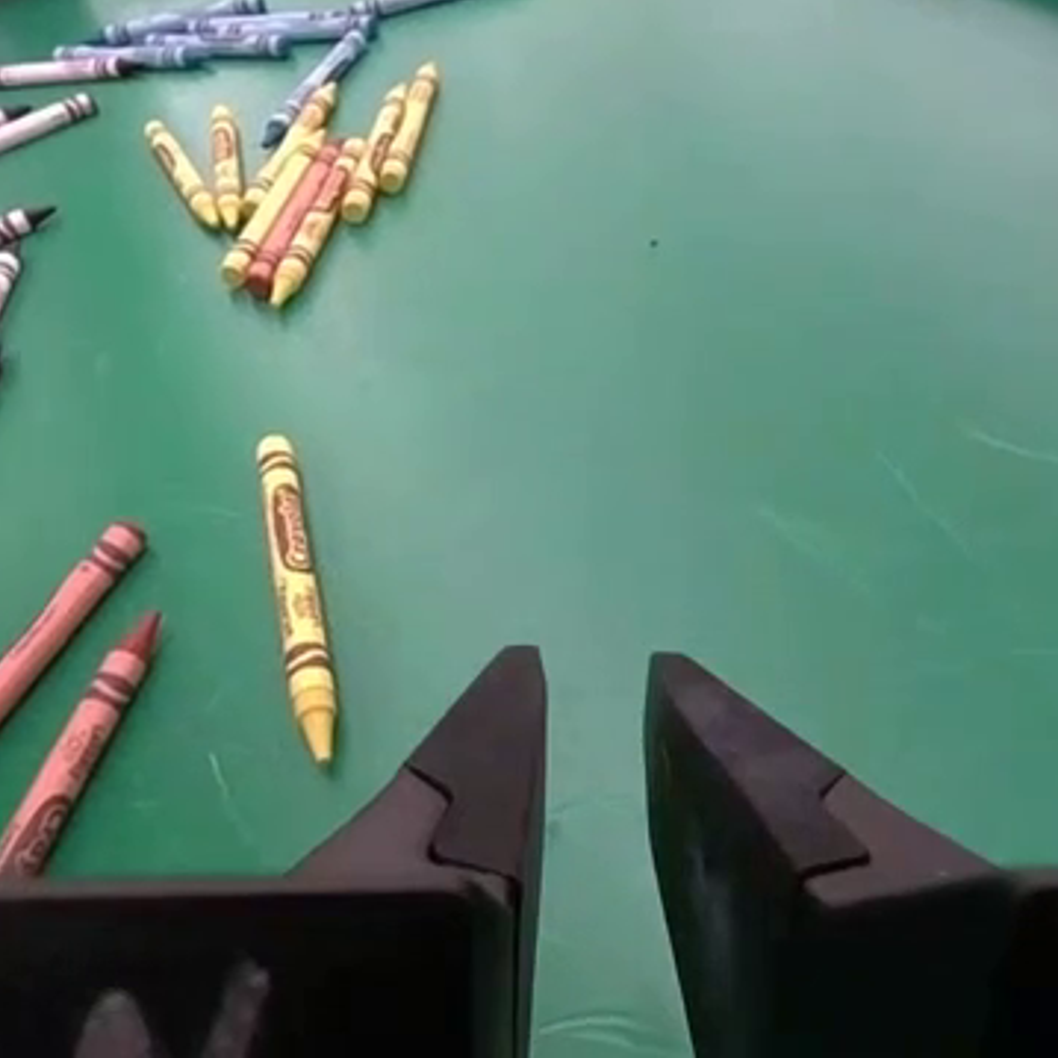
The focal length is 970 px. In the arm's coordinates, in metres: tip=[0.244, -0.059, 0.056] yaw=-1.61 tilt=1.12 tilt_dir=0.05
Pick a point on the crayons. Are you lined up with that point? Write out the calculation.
Crayons: at (290, 582)
Where the gripper would land if lowered vertically: (648, 944)
Offset right in the image ≈ -0.071 m
Offset up in the image ≈ 0.080 m
Image right, in the arm's axes = (cos(yaw), sin(yaw)) = (cos(-1.61), sin(-1.61)) = (-0.039, -0.999)
Image up, in the arm's axes = (-sin(yaw), cos(yaw)) = (0.999, -0.039)
Move = offset right × image right + offset up × image up = -0.071 × (-0.039, -0.999) + 0.080 × (0.999, -0.039) = (0.083, 0.068) m
Goal = tip + move = (0.244, -0.059) + (0.083, 0.068) = (0.327, 0.009) m
Length of the move = √(0.083² + 0.068²) = 0.107 m
Lined up (within 0.02 m)? 0.107 ≥ 0.02, so no
